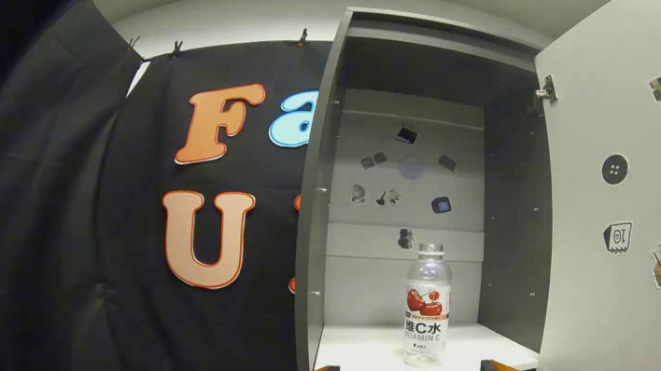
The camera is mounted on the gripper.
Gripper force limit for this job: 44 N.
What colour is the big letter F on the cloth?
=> Orange
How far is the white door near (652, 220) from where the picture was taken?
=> 6.5 inches
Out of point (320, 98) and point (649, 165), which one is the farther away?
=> Point (320, 98)
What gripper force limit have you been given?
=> My gripper force limit for this job is 44 N.
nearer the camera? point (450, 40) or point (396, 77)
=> Point (450, 40)
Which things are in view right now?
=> I can see an open cabinet, a labelled bottle, stickers, large letters and a black cloth.
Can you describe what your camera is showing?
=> An open cabinet with stickers inside holds a clear plastic bottle, and beside it a black cloth backdrop carries large colourful letters.
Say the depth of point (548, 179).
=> 15.0 inches
